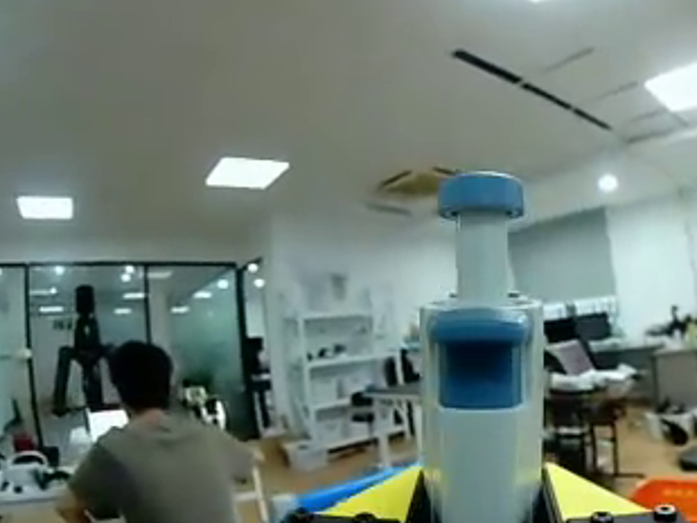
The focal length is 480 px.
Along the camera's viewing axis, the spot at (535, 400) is 3.4 in out.
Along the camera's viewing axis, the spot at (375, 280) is 215.8 in out.
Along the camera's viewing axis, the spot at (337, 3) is 79.2 in out.
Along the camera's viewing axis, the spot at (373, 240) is 219.9 in out.
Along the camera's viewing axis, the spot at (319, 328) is 199.2 in out.
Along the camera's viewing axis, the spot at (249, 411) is 229.0 in out.
